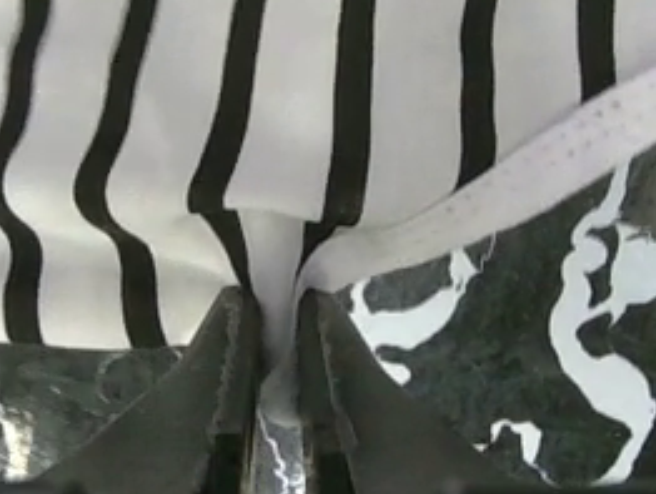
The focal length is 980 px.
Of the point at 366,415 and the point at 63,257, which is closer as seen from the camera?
the point at 366,415

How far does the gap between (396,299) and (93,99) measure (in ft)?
0.220

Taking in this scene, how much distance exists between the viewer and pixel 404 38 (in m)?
0.170

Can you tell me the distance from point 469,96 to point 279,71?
0.112 feet

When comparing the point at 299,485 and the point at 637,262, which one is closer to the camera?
the point at 637,262

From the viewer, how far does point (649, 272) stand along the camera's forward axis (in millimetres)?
183

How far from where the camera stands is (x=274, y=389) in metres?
0.201

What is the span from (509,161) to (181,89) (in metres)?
0.061

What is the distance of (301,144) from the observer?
17.8 centimetres

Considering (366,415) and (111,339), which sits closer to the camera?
(366,415)

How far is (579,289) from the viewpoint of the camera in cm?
18.5

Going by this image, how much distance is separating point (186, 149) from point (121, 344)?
4.3 cm

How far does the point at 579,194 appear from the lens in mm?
175

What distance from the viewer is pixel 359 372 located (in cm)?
10.8

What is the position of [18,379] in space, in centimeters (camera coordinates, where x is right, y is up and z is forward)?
(-6.3, -2.7, 19.8)

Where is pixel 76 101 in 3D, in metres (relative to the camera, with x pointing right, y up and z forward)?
(-0.046, 0.026, 0.175)

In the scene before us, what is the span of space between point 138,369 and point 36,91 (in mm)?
61

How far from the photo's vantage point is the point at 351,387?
0.341ft

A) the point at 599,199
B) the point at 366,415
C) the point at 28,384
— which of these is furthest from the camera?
the point at 28,384

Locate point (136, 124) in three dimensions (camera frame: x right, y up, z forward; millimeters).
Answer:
(-35, 22, 177)

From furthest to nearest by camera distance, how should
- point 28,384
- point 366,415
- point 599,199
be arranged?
1. point 28,384
2. point 599,199
3. point 366,415

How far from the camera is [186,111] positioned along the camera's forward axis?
0.579ft

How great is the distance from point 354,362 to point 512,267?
3.06 inches
